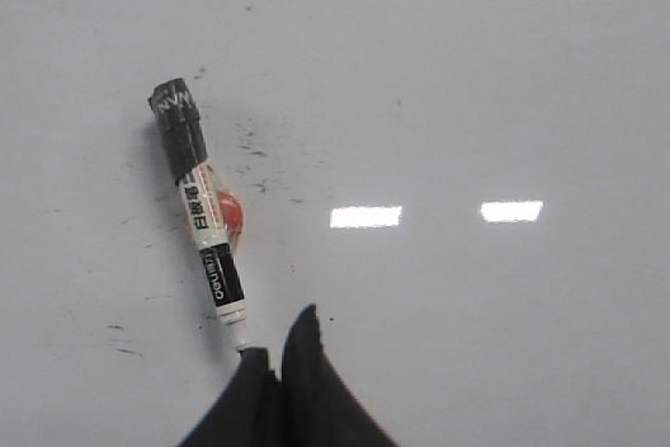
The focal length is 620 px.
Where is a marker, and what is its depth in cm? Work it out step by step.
Location: (171, 102)
Edge pixels: (166, 83), (246, 333)
Span in the image = √((246 - 166)² + (333 - 83)²) = 262 px
Physical span ≈ 12.5 cm
Depth = focal length × physical span / span in the image = 620 × 12.5 / 262 = 29.6 cm
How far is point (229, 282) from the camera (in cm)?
29.0
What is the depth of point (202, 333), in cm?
31.4
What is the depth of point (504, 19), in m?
0.318
